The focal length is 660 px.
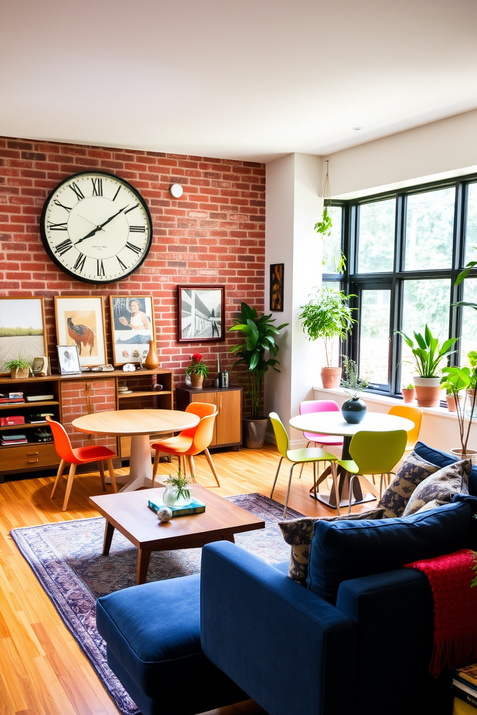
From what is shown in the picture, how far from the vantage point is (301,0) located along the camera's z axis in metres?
3.18

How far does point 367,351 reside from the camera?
6.85 m

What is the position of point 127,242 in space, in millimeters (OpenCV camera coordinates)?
(-1097, -1138, 6601)

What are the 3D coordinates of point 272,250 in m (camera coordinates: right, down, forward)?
(0.37, -1.17, 7.26)

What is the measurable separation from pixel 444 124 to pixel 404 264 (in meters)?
1.36

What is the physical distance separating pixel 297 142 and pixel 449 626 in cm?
509

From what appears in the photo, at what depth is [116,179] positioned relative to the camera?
6.49 meters

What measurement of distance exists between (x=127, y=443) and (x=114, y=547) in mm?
1976

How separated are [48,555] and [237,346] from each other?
350 centimetres

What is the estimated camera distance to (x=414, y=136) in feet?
18.6

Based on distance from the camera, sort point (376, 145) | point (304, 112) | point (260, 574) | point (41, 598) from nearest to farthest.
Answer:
point (260, 574)
point (41, 598)
point (304, 112)
point (376, 145)

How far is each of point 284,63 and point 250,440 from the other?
4078mm

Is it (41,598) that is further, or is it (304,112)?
(304,112)

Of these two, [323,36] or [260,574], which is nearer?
[260,574]

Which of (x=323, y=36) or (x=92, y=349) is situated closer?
(x=323, y=36)

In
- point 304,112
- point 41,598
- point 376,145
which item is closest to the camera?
point 41,598

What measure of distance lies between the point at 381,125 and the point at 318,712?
489 centimetres

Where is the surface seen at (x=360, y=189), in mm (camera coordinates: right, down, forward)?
(1180, -1612, 6381)

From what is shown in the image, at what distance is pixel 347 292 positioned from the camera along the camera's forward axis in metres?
7.13

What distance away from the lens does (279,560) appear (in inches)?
157

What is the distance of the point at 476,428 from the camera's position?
5079 millimetres

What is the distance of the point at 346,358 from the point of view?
7.08 m

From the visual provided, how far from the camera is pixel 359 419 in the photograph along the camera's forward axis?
4.78 metres
